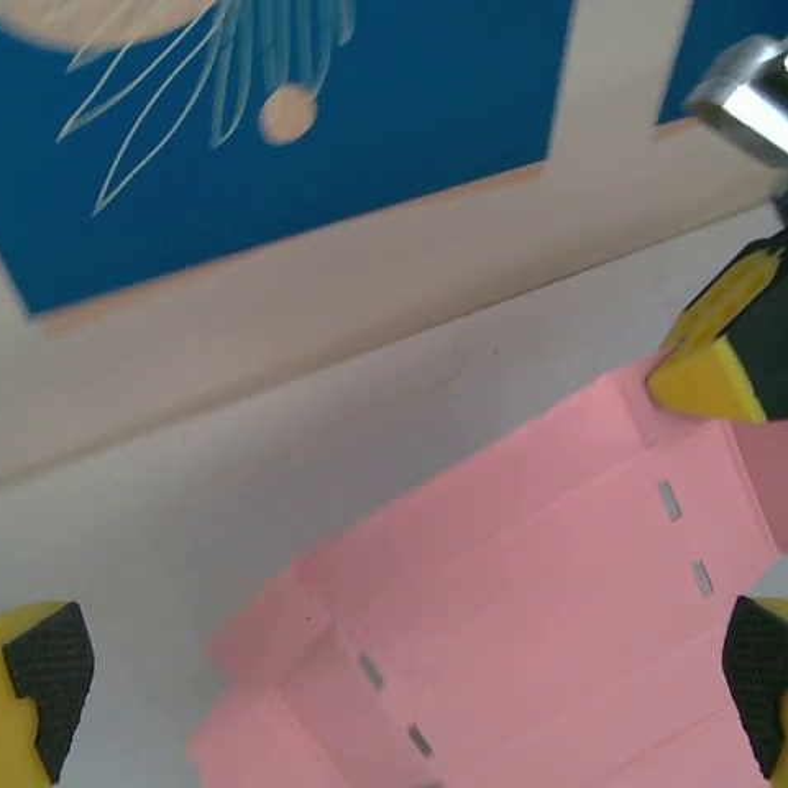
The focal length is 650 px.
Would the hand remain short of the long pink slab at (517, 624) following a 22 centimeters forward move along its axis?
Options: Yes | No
No

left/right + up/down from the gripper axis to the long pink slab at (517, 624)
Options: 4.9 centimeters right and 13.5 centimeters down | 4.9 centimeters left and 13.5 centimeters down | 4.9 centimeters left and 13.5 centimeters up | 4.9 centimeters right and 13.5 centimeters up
4.9 centimeters right and 13.5 centimeters down

